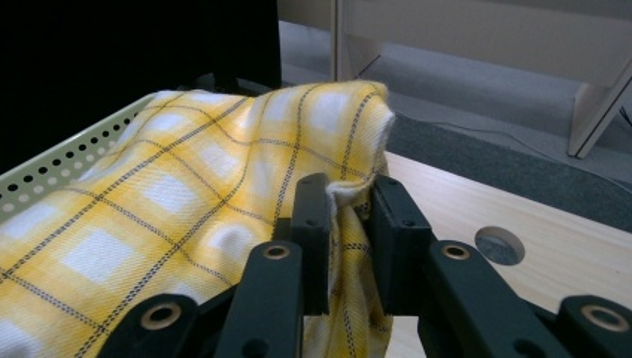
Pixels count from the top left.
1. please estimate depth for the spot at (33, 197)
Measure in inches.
13.8 in
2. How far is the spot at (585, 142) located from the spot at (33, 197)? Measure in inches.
70.9 in
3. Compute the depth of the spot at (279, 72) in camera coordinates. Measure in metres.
1.485 m
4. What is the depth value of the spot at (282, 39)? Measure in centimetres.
242.2 cm
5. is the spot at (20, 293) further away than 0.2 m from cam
no
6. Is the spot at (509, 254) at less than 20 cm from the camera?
no
